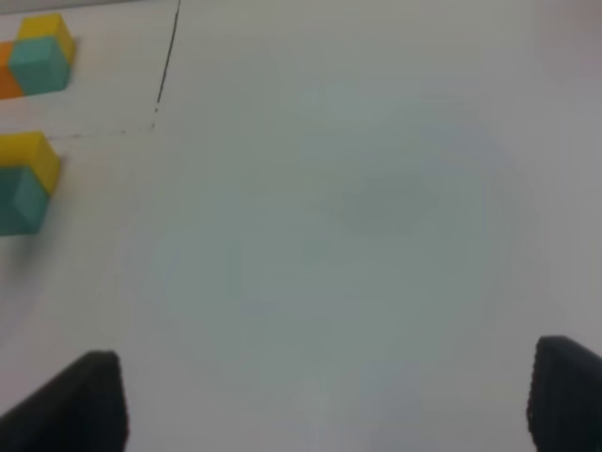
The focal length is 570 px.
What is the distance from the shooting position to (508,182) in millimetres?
444

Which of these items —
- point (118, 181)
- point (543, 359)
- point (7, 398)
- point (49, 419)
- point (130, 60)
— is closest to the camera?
point (49, 419)

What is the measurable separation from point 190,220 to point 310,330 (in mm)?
132

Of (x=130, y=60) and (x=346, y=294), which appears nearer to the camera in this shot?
(x=346, y=294)

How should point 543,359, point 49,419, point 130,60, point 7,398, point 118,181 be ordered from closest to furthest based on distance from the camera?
point 49,419 → point 543,359 → point 7,398 → point 118,181 → point 130,60

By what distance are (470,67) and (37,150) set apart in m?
0.381

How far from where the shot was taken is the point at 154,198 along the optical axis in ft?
1.485

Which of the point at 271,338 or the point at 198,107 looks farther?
the point at 198,107

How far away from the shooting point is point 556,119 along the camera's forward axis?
485 mm

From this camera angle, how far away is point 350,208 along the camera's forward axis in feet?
1.433

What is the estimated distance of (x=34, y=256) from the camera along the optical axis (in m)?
0.422

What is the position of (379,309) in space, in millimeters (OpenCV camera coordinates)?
(51, 55, 381)

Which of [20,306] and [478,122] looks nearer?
[20,306]

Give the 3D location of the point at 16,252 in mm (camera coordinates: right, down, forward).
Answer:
(-210, 19, 424)

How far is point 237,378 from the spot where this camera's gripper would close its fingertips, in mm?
249

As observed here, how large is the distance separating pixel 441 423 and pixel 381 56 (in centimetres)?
35.1

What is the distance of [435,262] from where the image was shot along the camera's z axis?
0.402 m

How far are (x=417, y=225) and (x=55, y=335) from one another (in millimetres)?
261

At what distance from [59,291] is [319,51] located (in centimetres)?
32.6

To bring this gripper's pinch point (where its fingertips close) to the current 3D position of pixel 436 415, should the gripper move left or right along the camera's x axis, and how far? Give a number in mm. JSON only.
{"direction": "right", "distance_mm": 75}

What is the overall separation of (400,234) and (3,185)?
292 millimetres

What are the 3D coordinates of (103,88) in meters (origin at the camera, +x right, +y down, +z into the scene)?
(-0.186, -0.130, 0.540)

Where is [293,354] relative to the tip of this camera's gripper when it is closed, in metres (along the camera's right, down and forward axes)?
(-0.008, 0.051, 0.244)

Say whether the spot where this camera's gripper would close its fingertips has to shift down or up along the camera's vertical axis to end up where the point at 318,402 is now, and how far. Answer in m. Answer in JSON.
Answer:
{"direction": "down", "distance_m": 0.075}

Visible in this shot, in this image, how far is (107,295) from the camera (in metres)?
0.399

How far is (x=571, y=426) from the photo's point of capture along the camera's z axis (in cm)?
10.3

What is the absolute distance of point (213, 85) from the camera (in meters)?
0.536
